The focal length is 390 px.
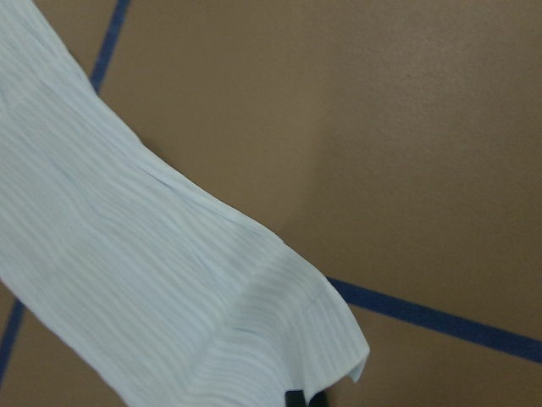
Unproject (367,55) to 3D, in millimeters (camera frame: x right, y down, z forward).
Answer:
(53, -81, 215)

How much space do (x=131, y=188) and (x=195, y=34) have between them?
0.100m

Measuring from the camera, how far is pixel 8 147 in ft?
0.814

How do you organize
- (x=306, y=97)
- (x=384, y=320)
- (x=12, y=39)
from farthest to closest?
(x=12, y=39) → (x=306, y=97) → (x=384, y=320)

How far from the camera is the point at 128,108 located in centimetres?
23.7

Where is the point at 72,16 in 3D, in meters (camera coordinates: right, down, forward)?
(-0.130, -0.121, 0.255)

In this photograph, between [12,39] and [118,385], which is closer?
[118,385]

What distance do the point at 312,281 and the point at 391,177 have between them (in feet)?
0.221

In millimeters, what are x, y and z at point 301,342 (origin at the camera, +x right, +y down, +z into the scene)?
(14, 69, 193)

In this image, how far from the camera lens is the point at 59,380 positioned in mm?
218

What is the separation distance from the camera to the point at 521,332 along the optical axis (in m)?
0.182

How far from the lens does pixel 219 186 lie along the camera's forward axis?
0.719 ft

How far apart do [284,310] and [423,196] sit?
91mm

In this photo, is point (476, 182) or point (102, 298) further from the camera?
point (102, 298)

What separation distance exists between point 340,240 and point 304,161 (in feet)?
0.153

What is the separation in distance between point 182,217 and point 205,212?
0.013 meters

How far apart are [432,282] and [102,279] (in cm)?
17.8

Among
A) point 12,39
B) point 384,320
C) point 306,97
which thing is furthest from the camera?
point 12,39

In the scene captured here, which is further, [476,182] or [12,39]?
[12,39]

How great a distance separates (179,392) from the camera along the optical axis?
0.203m

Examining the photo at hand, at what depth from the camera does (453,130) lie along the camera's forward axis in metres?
0.201

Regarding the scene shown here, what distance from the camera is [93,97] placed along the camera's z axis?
242 millimetres

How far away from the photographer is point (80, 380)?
216mm
